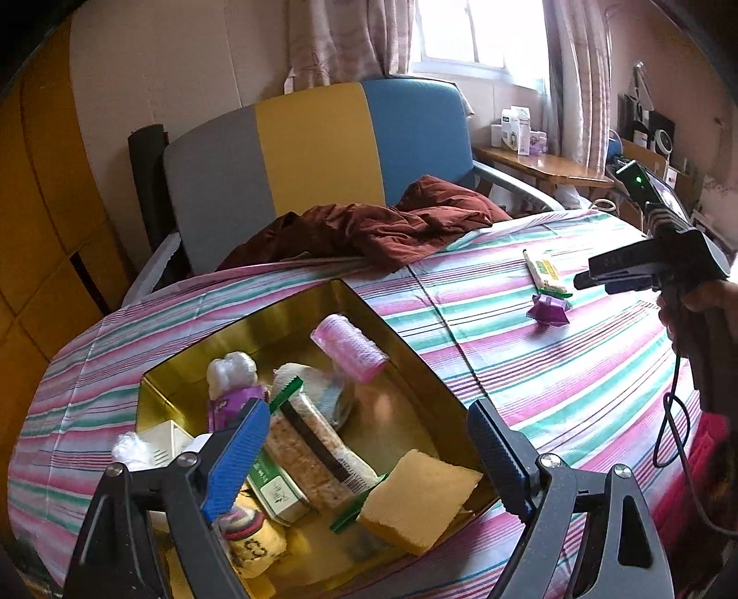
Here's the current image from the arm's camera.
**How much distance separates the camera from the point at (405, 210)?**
Approximately 72.0 cm.

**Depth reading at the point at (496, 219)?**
Approximately 62.5 cm.

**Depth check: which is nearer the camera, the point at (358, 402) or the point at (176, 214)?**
The point at (358, 402).

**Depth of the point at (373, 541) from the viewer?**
Approximately 17.0 cm.

